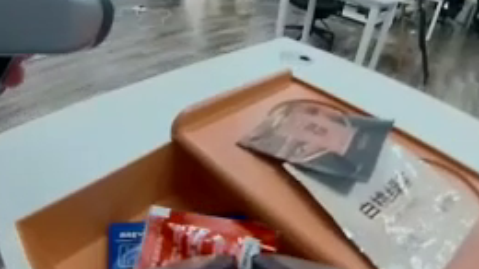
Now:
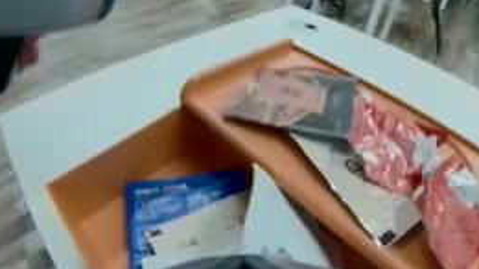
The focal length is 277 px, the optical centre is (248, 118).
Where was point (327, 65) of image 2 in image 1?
[328, 97]
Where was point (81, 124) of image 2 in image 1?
[64, 156]
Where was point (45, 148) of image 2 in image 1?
[18, 183]
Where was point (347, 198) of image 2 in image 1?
[354, 236]
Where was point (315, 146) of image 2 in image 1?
[321, 185]
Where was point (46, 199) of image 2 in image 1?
[16, 238]
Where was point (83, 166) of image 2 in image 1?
[61, 205]
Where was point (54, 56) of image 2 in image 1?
[41, 82]
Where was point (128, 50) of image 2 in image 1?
[117, 80]
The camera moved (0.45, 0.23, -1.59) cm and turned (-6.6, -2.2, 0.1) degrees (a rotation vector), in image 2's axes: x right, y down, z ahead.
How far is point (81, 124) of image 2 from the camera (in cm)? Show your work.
Same point in image 1: (64, 156)
Lens distortion: too large to triangulate
Estimated depth ≈ 27.4 cm
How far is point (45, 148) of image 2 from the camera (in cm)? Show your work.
Same point in image 1: (18, 183)
Lens distortion: too large to triangulate
Estimated depth ≈ 24.3 cm
